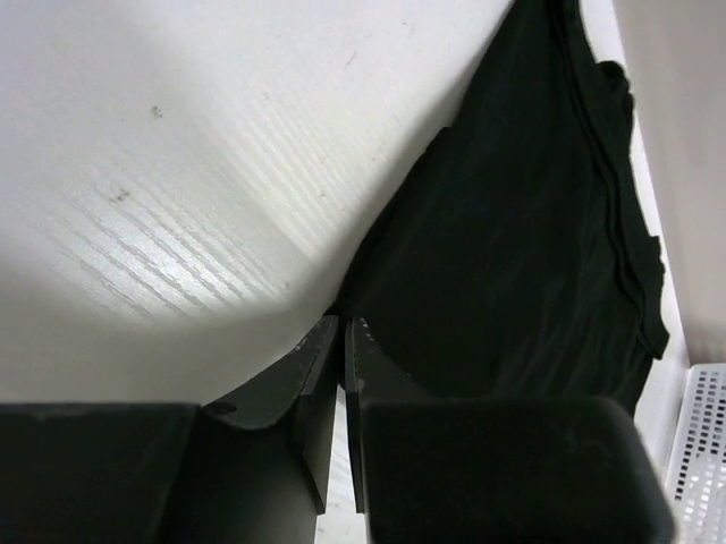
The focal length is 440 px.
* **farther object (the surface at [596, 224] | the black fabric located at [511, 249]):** the surface at [596, 224]
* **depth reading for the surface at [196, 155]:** 5.0 inches
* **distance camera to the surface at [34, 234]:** 4.0 inches
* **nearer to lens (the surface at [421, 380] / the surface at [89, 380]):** the surface at [89, 380]
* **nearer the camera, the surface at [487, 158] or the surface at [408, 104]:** the surface at [408, 104]
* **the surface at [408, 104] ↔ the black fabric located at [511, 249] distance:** 4.1 inches
